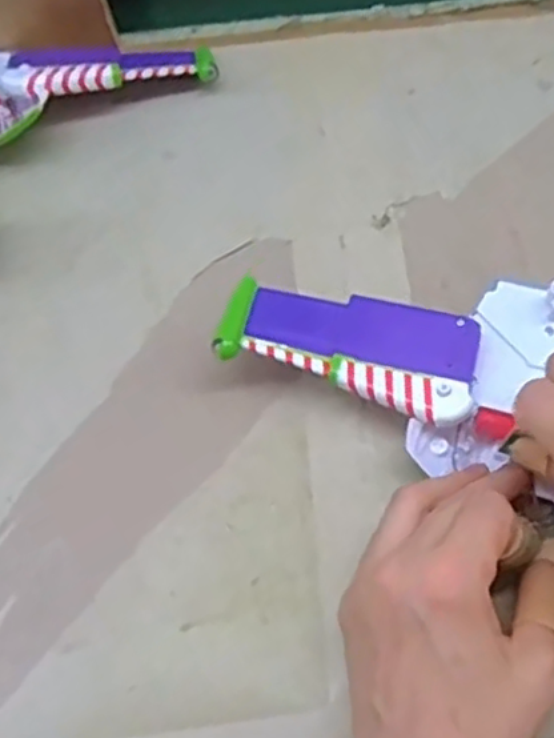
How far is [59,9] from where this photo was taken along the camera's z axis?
0.522 meters

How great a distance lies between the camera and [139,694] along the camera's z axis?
351 millimetres

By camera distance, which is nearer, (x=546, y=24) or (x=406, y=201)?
(x=406, y=201)

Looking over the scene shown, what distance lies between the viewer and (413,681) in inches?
11.29

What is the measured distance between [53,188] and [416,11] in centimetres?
25.9

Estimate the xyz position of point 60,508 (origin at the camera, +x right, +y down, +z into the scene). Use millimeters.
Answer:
(-98, 63, 397)

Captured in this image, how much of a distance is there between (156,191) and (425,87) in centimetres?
17.6

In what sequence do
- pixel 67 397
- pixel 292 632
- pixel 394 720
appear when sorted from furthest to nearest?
pixel 67 397, pixel 292 632, pixel 394 720

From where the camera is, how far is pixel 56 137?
1.629 feet

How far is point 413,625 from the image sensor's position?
0.289 meters

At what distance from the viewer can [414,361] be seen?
0.372m

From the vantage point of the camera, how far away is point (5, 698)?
1.171 feet

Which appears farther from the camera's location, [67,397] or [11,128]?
[11,128]

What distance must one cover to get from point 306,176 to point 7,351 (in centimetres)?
18.6

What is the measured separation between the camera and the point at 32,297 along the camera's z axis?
45.6cm

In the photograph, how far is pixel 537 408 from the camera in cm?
32.0

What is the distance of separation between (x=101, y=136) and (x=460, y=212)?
213 mm

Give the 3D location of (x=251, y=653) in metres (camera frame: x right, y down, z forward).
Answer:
(-0.010, 0.117, 0.353)

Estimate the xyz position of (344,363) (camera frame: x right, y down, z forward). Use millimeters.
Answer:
(31, -3, 375)

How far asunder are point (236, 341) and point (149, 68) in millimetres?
206

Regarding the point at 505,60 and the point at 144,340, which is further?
the point at 505,60

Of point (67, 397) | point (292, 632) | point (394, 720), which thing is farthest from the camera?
point (67, 397)

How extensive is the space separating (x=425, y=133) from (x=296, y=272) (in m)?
0.123
